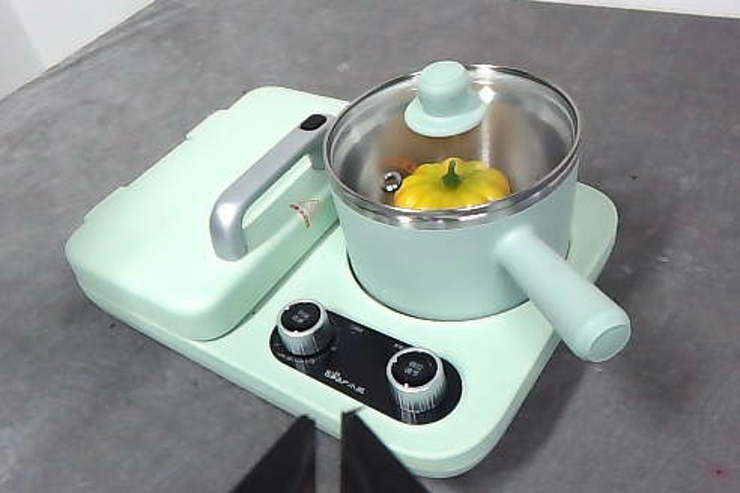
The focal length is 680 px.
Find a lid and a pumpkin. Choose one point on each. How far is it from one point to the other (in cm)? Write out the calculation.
Lid: pixel (451, 105), depth ≈ 39.1 cm
Pumpkin: pixel (451, 185), depth ≈ 44.1 cm
Offset in the image plane ≈ 4.0 cm
Depth offset = 44.1 - 39.1 = 5.0 cm
Total distance = sqrt(offset in the image plane^2 + depth offset^2) = sqrt(4.0^2 + 5.0^2) = 6.4 cm
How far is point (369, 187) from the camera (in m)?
0.440
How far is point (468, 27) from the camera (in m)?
0.815
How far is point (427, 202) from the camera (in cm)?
43.4
